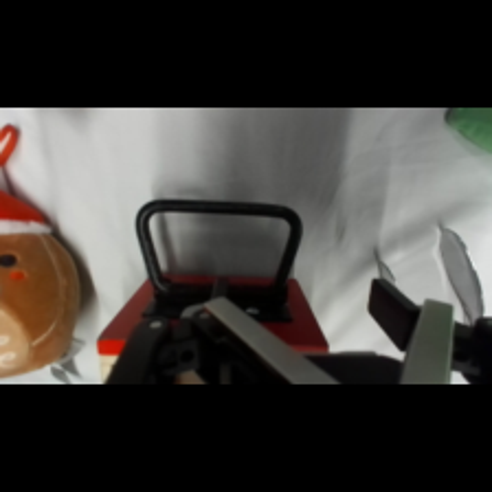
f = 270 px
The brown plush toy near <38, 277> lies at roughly 178 millimeters from the camera.
